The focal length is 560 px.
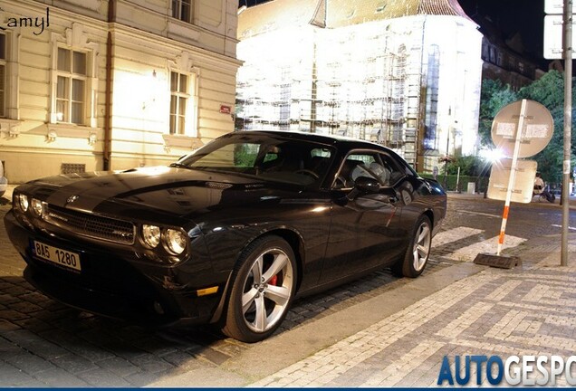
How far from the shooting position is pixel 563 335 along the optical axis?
4.67 m

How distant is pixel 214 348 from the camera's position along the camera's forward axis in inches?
154

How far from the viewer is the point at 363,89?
54344 mm

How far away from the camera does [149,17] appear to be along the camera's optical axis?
1884cm

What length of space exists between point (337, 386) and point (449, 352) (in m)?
1.14

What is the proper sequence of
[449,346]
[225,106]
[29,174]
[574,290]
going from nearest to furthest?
[449,346] < [574,290] < [29,174] < [225,106]

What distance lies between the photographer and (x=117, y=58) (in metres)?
17.8

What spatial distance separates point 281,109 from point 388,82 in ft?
39.2

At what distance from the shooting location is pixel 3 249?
664 cm

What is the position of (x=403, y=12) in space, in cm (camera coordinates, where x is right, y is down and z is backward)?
(1067, -1695, -5209)

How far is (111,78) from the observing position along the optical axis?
17828 millimetres

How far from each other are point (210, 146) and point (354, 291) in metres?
2.16

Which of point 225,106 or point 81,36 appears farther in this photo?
point 225,106

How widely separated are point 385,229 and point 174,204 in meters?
2.65

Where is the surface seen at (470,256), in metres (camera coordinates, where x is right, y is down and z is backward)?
(2.84, 0.95, -8.77)

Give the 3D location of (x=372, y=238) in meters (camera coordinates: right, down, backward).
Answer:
(0.82, 0.42, -5.45)

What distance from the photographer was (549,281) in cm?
704

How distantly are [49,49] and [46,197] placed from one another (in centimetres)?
1385

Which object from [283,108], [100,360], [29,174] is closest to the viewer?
[100,360]

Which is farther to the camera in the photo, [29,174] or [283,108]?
[283,108]

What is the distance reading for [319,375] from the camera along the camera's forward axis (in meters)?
3.55

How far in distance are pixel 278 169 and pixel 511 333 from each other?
242 cm

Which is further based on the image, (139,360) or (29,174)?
(29,174)
